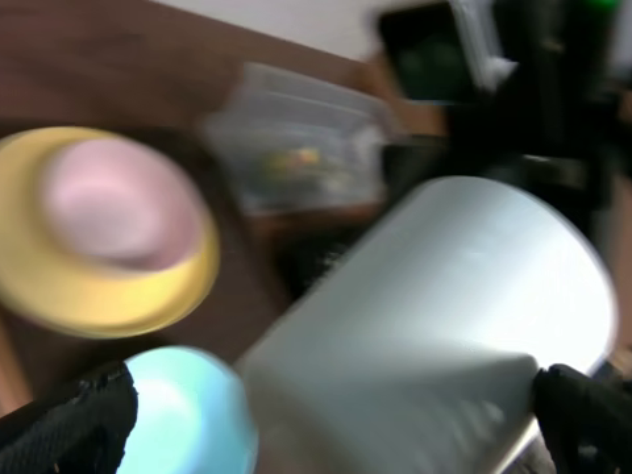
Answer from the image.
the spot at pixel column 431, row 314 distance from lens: 0.092 metres
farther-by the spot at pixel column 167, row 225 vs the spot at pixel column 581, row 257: 0.282 metres
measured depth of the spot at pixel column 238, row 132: 0.525 metres
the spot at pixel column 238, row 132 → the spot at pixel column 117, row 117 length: 0.139 metres
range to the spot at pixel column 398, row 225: 0.115 metres
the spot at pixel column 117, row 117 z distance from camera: 0.434 metres
